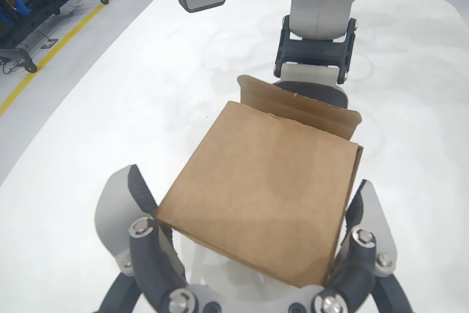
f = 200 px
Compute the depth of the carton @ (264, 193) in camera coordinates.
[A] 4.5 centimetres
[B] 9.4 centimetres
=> B
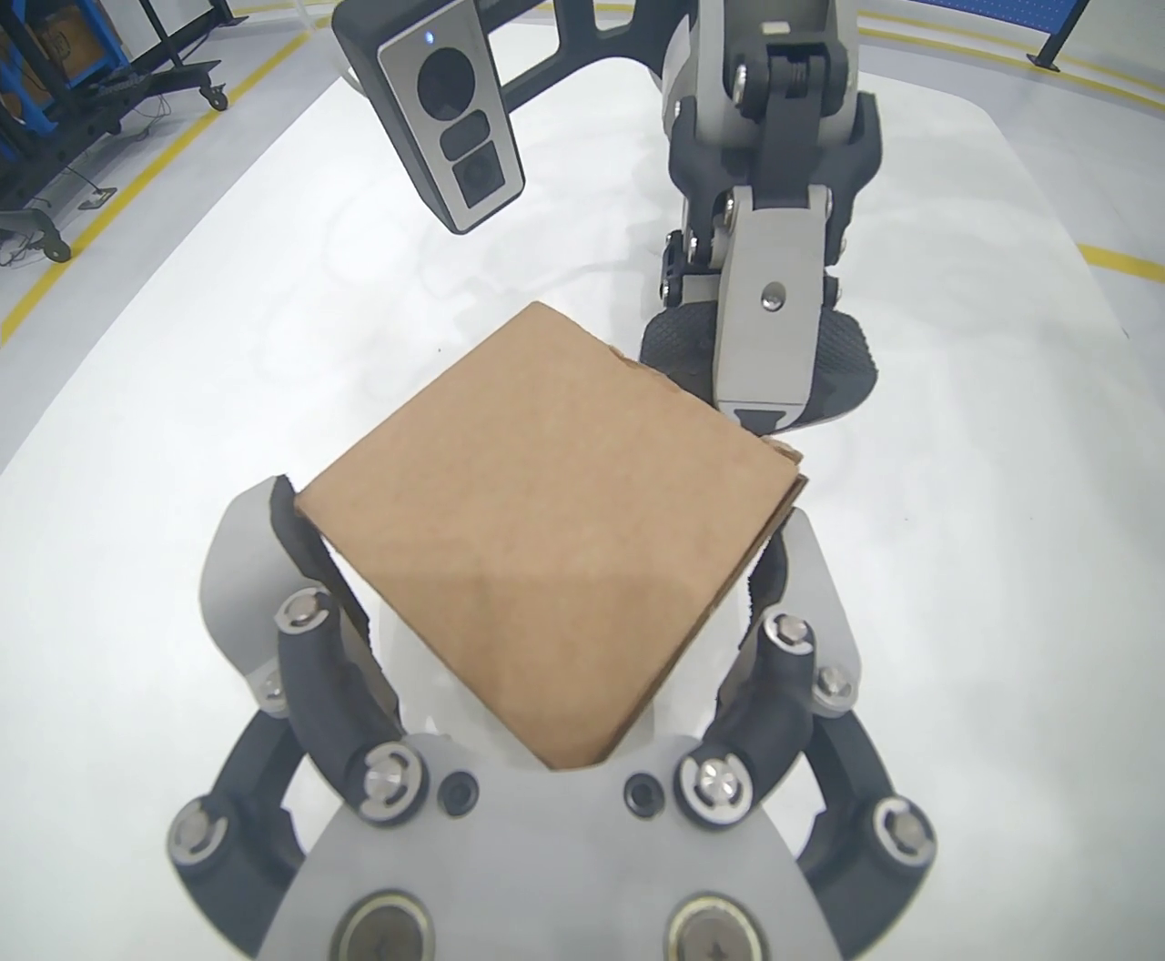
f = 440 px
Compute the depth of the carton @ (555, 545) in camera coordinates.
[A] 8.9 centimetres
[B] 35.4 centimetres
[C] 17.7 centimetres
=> A
